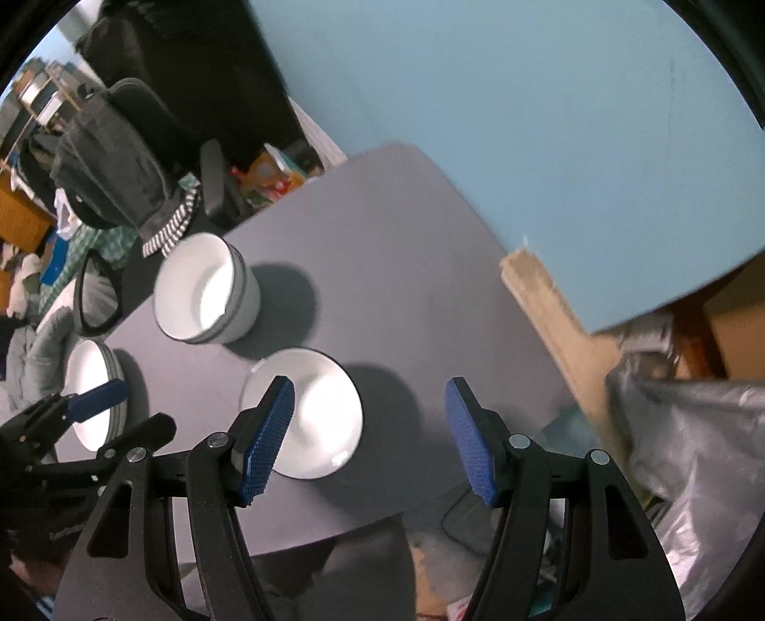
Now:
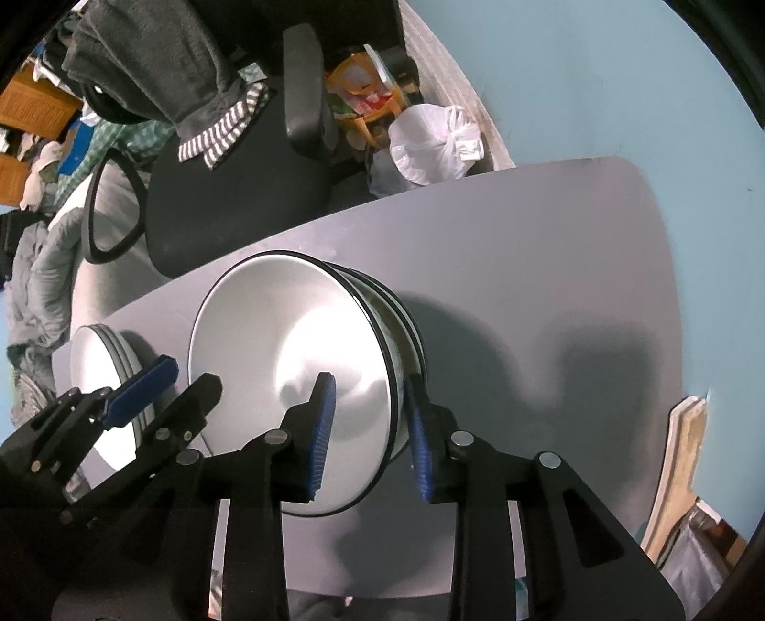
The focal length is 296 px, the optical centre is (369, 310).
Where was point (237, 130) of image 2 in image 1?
[182, 227]
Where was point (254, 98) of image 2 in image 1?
[191, 201]
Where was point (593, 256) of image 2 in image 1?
[369, 203]
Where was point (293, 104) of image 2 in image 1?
[209, 193]
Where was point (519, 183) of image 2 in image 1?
[315, 186]
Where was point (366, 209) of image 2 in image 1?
[237, 230]
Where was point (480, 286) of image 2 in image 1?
[296, 245]
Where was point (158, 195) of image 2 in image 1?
[130, 285]
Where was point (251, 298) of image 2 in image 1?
[174, 264]
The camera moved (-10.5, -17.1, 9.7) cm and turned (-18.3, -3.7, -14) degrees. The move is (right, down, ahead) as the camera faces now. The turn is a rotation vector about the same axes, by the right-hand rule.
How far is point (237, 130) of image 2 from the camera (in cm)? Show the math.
In image 1: (182, 227)
Lens distortion: too large to triangulate
Depth ≈ 45.7 cm
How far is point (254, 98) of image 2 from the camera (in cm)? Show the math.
In image 1: (191, 201)
Lens distortion: too large to triangulate
Depth ≈ 42.8 cm
